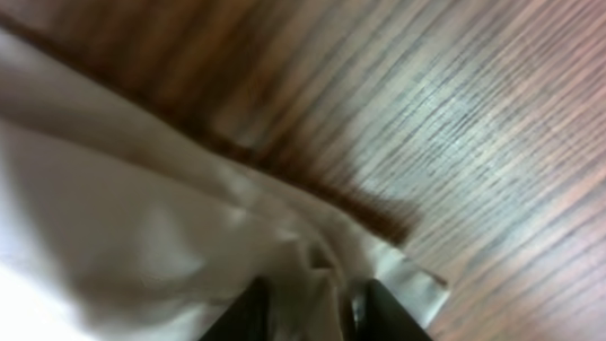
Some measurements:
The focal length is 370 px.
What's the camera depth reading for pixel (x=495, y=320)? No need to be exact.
Measured from the camera, pixel (x=495, y=320) is 133 mm away.
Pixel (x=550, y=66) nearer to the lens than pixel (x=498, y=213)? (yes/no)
yes
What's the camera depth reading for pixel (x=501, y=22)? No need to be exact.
The range from the camera to pixel (x=501, y=22) is 72 mm.
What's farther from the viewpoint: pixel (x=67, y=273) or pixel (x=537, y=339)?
Seen from the camera, of pixel (x=67, y=273) and pixel (x=537, y=339) the further one is pixel (x=537, y=339).
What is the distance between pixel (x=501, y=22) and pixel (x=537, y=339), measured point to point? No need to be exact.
Taking depth into account, pixel (x=501, y=22) and pixel (x=537, y=339) are 133 mm apart.
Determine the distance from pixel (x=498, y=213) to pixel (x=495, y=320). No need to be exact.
The real-world distance between pixel (x=498, y=213) and pixel (x=495, y=320) is approximately 55 mm.
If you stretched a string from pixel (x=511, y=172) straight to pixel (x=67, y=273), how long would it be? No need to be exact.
The estimated distance from pixel (x=67, y=273) to pixel (x=511, y=172) is 116 mm.
